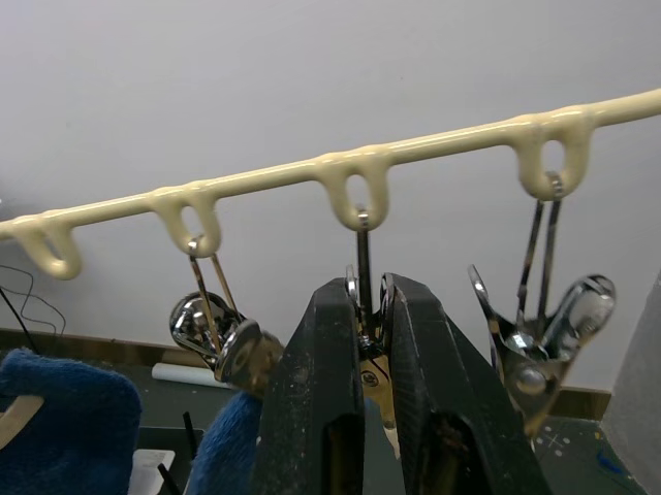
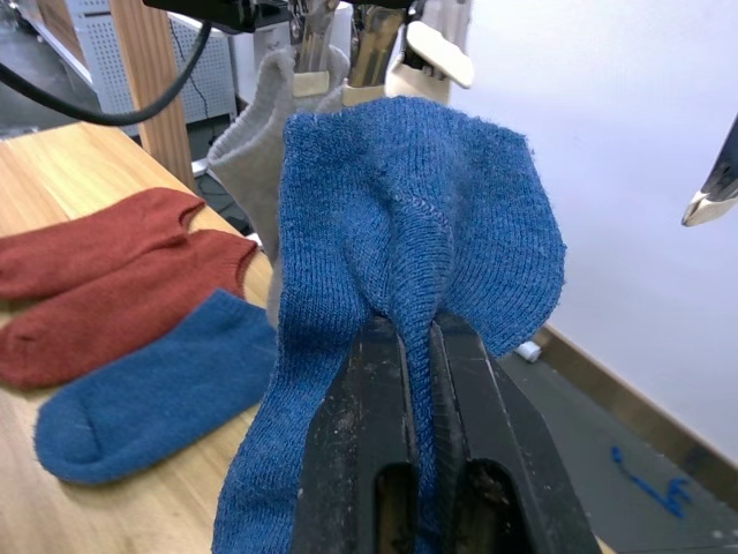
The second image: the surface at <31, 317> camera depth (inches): 12
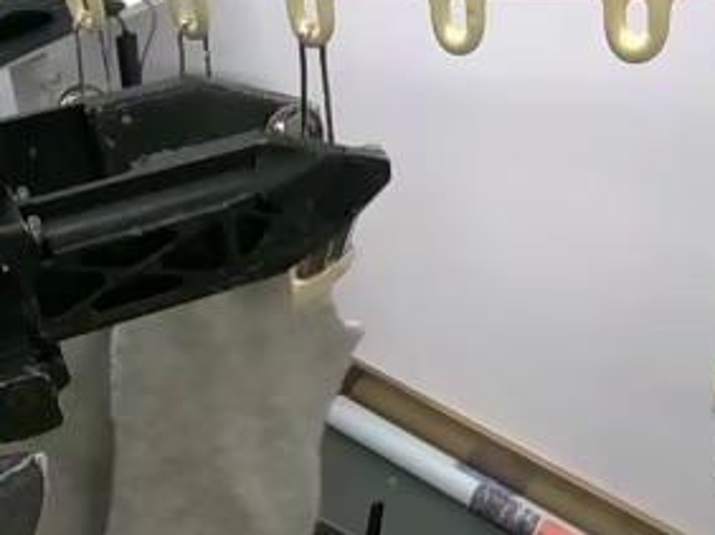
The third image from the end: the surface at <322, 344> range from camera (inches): 3
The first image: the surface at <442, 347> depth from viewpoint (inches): 3
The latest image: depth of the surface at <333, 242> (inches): 8
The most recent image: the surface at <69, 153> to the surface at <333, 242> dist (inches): 2
